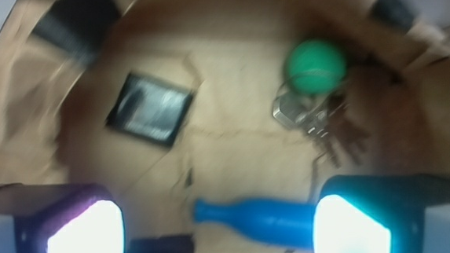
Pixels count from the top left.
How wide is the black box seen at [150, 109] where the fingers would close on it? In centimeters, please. About 4.6 centimeters.
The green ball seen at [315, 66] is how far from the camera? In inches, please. Somewhere near 6.9 inches.
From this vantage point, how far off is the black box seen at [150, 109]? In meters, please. Maybe 0.174 meters.
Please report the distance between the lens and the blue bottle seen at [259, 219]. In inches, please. 7.0 inches, roughly.
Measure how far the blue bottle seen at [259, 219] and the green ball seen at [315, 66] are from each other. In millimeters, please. Around 112 millimeters.
